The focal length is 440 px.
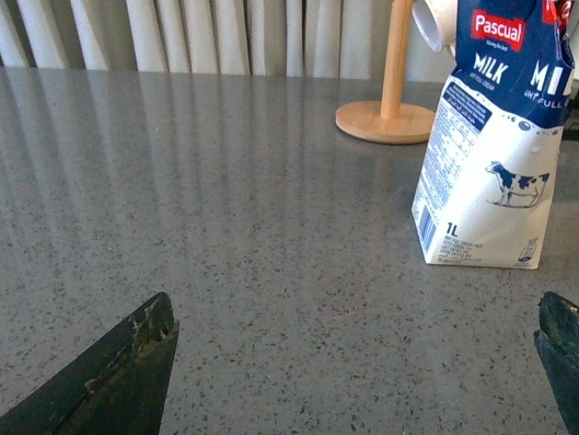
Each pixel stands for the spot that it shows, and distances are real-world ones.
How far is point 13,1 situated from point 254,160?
0.560 m

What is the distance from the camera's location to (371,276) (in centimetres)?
27.9

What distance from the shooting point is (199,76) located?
0.722m

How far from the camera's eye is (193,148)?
45.8 centimetres

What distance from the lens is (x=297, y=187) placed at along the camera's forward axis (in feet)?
1.265

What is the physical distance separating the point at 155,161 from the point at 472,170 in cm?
29.8

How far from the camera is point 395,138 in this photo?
47.0 centimetres

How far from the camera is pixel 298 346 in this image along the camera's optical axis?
22.8cm

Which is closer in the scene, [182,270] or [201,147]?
[182,270]

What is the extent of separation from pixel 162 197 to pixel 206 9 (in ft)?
1.425

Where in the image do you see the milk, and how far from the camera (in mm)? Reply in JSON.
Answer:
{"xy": [496, 124], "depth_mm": 227}

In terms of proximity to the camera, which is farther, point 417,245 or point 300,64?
point 300,64

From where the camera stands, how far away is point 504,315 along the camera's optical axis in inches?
9.82

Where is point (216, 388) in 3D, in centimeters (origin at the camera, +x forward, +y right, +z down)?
(20.5, -3.4, 7.9)

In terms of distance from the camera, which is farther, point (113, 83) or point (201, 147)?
point (113, 83)

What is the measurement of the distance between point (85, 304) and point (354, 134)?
1.089 feet

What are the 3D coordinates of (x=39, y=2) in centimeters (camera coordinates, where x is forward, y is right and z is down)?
(68.0, -38.6, -33.2)

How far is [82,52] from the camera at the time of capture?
28.92 inches
